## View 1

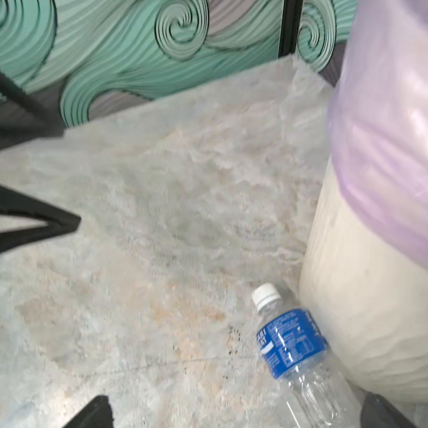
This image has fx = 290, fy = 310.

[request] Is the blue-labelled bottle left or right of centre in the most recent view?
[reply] right
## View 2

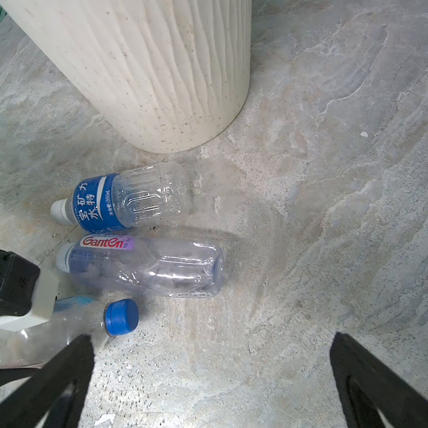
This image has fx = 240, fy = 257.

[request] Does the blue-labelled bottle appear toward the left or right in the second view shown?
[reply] left
